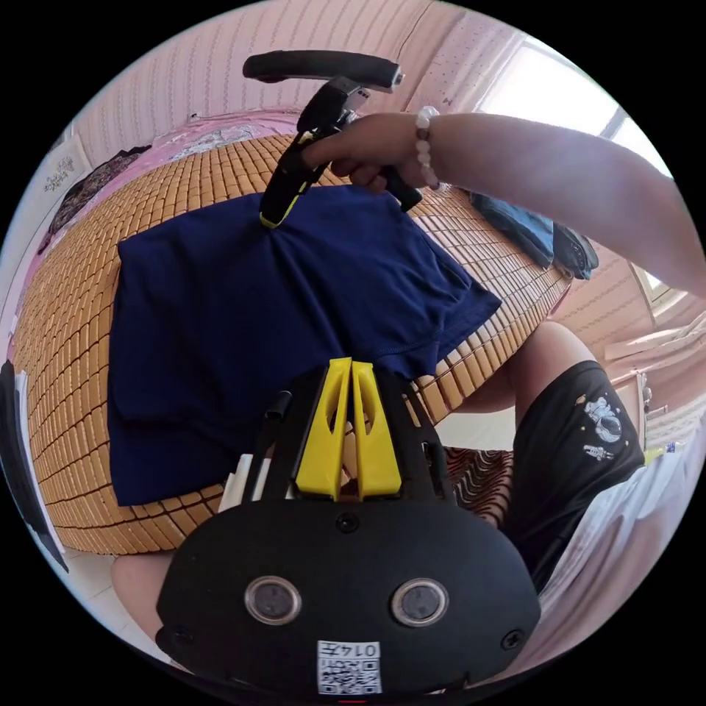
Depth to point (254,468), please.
About 6.3cm.
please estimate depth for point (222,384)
About 14.8cm.
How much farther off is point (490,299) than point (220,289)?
About 9.2cm.
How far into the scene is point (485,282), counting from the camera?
About 28.6cm.
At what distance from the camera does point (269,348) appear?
About 16.7cm.
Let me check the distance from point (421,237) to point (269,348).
About 26.8cm.
